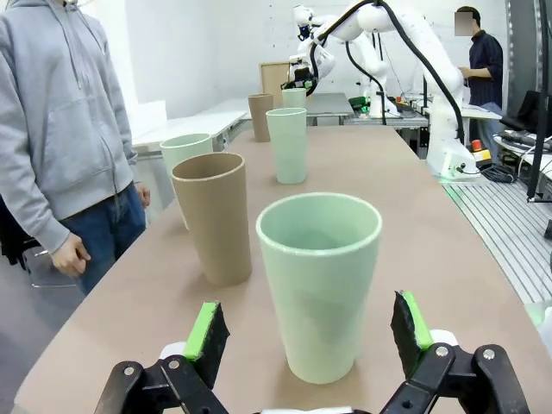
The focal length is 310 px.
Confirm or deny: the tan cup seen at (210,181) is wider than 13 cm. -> no
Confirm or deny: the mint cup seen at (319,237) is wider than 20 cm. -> no
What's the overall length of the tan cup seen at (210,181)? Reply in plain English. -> Tip to tip, the tan cup seen at (210,181) measures about 16.8 cm.
